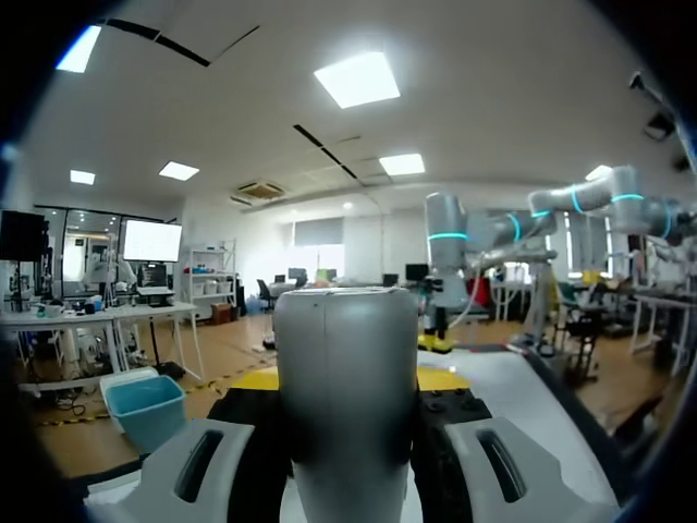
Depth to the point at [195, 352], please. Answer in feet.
Approximately 7.5 ft.
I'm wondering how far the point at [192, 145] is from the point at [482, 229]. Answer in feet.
Roughly 10.6 ft in a straight line.
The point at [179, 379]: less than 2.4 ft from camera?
No.
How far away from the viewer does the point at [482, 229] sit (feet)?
Looks like 1.7 ft.
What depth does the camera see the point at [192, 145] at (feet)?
It's about 6.9 ft away.
